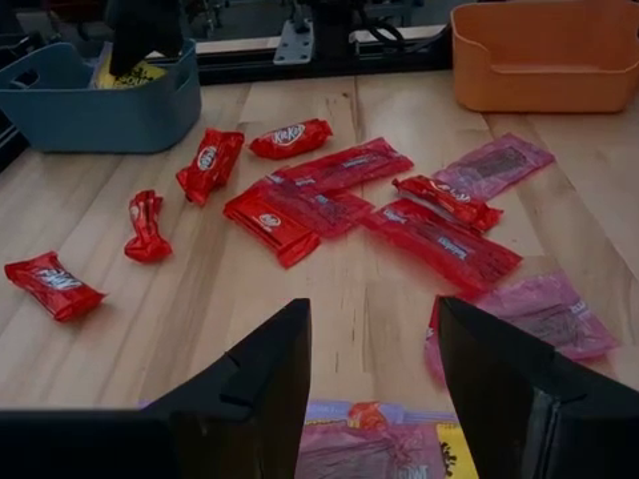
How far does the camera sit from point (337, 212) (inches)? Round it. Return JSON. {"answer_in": 14}
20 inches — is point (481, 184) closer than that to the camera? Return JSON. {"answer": true}
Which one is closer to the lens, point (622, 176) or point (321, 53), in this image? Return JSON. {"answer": "point (622, 176)"}
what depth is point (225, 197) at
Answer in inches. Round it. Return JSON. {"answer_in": 16}
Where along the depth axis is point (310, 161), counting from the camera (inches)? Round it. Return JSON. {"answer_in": 17}
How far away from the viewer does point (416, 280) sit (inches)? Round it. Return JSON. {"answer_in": 12}
